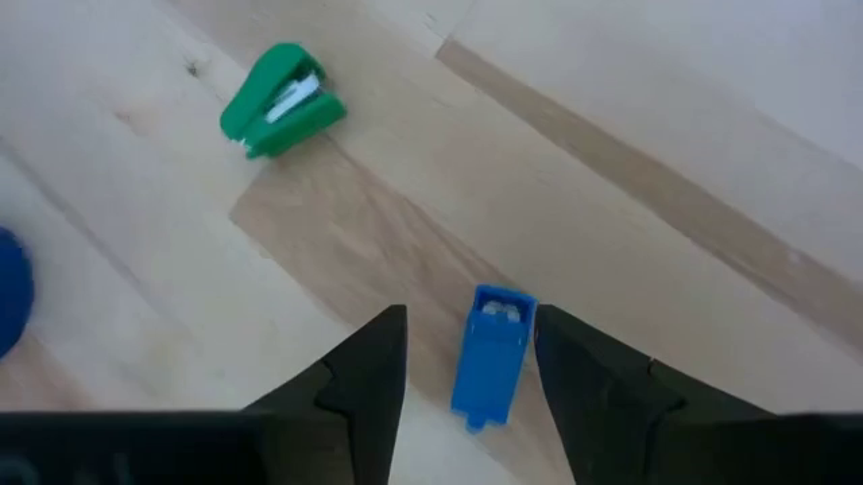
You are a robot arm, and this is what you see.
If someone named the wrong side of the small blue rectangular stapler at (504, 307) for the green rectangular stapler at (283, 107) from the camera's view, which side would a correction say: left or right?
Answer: Left.
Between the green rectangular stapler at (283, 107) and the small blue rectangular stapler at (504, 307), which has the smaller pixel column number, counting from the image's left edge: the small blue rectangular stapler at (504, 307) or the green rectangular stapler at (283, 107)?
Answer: The green rectangular stapler.
